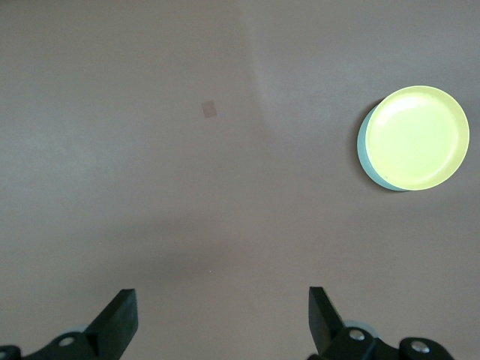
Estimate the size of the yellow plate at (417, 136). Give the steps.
Physical size ≈ 18.4 cm
Opposite edges: (381, 102), (452, 173)
Size in pixels = √((452 − 381)² + (173 − 102)²) = 100 px
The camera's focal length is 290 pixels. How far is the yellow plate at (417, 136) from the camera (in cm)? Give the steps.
Depth = focal length × physical size / size in pixels = 290 × 18.4 / 100 = 53.4 cm
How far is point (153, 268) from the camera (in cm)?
58.2
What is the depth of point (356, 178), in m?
0.557
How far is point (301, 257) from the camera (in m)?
0.575
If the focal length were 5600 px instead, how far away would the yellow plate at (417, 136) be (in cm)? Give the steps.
Depth = focal length × physical size / size in pixels = 5600 × 18.4 / 100 = 1030.4 cm
